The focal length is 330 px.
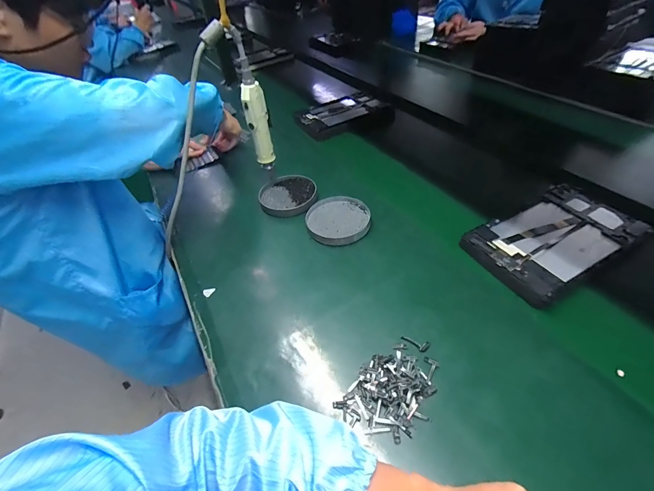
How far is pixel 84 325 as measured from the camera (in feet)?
2.233

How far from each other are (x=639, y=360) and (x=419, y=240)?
0.308 m

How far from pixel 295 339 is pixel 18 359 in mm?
1486

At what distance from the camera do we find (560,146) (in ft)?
2.965

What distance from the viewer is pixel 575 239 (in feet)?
1.594

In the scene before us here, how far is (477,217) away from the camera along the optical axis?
62.5cm

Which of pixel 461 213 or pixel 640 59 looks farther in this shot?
pixel 640 59

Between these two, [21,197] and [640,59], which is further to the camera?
[640,59]

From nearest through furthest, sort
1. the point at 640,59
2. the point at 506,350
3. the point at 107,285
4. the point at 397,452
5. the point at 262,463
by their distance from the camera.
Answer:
the point at 262,463 → the point at 397,452 → the point at 506,350 → the point at 107,285 → the point at 640,59

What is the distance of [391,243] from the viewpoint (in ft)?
1.755

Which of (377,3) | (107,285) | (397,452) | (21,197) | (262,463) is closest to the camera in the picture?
(262,463)

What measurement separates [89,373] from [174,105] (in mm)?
1318

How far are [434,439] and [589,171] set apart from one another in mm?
902

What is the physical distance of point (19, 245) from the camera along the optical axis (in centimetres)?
56.0

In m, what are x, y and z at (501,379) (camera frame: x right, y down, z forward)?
(0.200, 0.153, 0.370)

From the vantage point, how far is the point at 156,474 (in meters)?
0.240

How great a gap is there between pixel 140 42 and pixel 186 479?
2.020 metres

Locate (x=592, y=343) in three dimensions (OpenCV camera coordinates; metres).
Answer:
(0.332, 0.122, 0.402)

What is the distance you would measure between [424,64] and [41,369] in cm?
196.8

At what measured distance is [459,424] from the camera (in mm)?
341

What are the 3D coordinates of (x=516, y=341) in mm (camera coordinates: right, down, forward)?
(238, 120, 406)

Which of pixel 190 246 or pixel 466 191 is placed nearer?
pixel 190 246

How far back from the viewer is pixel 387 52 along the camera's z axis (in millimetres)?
1570
